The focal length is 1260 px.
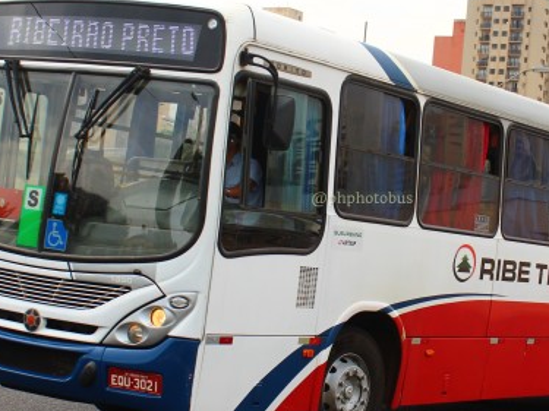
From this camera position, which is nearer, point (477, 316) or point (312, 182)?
point (312, 182)

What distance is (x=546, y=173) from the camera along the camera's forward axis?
1218 cm

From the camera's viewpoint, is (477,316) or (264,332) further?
(477,316)

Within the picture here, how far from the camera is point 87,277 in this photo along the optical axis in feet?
26.5

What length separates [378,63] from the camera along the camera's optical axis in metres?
9.84

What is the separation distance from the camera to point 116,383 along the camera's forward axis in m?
7.95

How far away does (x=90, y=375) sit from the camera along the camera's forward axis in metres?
7.98

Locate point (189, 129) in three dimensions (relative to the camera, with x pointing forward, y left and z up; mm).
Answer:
(8181, 546, 490)

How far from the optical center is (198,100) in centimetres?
820

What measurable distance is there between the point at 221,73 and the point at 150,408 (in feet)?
7.16

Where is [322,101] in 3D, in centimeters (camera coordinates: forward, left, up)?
(914, -35, 75)

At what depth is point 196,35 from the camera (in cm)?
831

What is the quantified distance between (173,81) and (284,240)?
1355mm

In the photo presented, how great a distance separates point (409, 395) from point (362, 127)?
2203 millimetres

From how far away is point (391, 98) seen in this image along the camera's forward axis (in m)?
9.91

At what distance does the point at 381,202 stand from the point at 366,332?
1.01m

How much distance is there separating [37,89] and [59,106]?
27 centimetres

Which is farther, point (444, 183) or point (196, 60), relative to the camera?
point (444, 183)

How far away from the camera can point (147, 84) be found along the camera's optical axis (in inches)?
326

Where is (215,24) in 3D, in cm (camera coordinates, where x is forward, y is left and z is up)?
(830, 38, 119)

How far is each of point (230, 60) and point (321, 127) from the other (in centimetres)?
113
